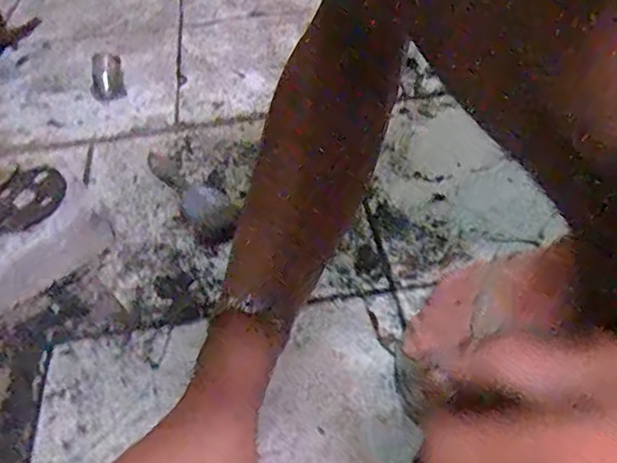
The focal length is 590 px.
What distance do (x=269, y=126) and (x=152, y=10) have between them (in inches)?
30.11

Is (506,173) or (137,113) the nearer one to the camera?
(506,173)

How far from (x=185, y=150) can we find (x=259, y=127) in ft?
0.32

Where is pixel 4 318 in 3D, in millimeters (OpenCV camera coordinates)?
(-278, 79, 545)

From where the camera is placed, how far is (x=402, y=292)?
54.3cm

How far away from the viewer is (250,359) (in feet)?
1.20

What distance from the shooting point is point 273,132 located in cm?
38.8

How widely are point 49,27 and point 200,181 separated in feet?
1.78

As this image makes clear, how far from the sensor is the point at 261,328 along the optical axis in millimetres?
375

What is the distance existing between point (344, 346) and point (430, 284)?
0.344 ft

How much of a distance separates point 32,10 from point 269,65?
1.639 ft

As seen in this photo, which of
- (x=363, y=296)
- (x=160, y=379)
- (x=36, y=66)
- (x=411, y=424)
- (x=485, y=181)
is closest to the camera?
(x=411, y=424)

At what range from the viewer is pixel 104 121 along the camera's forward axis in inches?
31.20

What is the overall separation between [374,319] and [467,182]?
0.21 m

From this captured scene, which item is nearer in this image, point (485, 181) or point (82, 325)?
point (82, 325)

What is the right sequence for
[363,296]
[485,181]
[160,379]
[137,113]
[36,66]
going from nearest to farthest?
[160,379]
[363,296]
[485,181]
[137,113]
[36,66]

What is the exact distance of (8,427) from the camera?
1.538 ft

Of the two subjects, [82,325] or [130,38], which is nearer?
[82,325]

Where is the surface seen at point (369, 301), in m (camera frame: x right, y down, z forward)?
(0.056, 0.063, 0.539)

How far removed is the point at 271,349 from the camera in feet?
1.22

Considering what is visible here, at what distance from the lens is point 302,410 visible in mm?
464

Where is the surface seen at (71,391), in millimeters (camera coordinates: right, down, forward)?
(-194, 131, 488)

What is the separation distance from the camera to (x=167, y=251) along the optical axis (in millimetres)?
599
